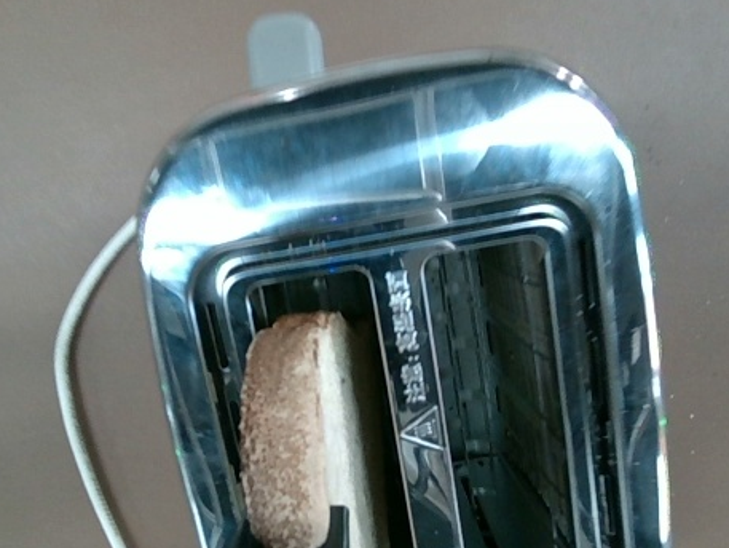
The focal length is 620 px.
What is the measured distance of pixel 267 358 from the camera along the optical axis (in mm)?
157

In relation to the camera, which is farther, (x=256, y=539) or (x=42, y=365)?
(x=42, y=365)

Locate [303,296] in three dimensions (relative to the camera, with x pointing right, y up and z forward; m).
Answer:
(-0.018, -0.007, 0.186)

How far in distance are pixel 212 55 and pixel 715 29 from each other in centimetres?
27.7

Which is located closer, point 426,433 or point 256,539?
point 256,539

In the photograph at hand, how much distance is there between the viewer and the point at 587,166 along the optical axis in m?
0.179

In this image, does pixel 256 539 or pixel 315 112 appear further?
pixel 315 112

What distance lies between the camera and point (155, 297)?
182 millimetres

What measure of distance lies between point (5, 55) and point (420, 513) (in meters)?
0.330

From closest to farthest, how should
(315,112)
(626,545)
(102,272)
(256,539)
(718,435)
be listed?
(256,539)
(315,112)
(626,545)
(102,272)
(718,435)

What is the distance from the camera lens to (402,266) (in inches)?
7.08

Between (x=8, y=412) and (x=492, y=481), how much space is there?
305 mm

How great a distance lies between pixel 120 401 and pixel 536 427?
0.872 feet

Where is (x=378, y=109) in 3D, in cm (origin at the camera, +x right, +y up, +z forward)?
(0.4, 4.5, 17.3)

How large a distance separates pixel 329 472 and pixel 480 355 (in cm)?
9.3

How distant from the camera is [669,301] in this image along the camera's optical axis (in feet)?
1.229

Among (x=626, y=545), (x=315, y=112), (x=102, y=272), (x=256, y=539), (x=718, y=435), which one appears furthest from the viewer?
(x=718, y=435)

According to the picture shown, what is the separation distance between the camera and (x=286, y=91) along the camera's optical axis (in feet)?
0.579

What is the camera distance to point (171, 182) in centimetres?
17.7

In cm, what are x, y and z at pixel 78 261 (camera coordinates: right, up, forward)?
(-16.9, 0.8, 35.8)

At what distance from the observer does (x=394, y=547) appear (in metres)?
0.199

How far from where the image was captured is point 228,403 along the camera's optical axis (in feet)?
0.615

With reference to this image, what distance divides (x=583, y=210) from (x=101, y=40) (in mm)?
286
